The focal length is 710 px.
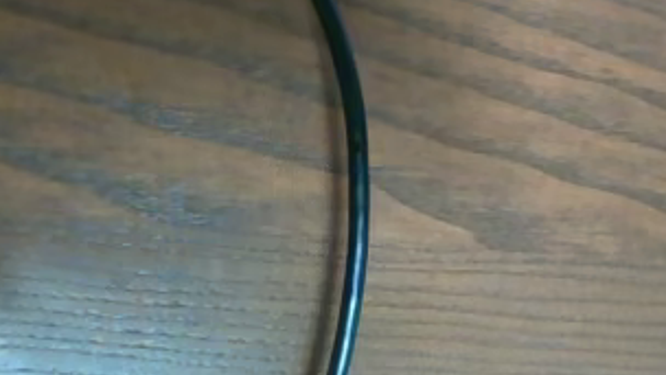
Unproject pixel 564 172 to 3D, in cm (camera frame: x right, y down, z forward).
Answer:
(6.1, -0.4, 19.5)

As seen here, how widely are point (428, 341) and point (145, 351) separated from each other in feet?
0.24

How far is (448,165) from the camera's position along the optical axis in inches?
7.16

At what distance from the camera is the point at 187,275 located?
6.36 inches

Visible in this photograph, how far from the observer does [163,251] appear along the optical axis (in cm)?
15.9

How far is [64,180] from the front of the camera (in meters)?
0.15

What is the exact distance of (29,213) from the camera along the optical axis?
14.7cm

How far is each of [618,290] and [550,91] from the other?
0.200 feet

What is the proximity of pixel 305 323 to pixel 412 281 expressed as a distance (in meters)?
0.03

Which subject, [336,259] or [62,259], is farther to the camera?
[336,259]

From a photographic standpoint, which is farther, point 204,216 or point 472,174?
point 472,174

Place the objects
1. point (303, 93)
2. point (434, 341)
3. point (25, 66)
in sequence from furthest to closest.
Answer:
point (434, 341)
point (303, 93)
point (25, 66)

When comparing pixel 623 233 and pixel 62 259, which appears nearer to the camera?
pixel 62 259

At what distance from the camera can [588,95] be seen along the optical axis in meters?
0.19

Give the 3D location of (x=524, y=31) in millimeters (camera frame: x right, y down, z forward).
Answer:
(48, -39, 185)

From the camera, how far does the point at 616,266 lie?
0.20m

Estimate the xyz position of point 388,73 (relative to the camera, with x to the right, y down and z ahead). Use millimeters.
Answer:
(13, -27, 173)

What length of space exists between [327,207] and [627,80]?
0.09 meters

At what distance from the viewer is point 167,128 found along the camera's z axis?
15.6 cm

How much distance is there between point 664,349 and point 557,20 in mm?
101

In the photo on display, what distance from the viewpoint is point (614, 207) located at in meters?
0.20

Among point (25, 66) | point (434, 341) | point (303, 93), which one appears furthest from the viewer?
point (434, 341)
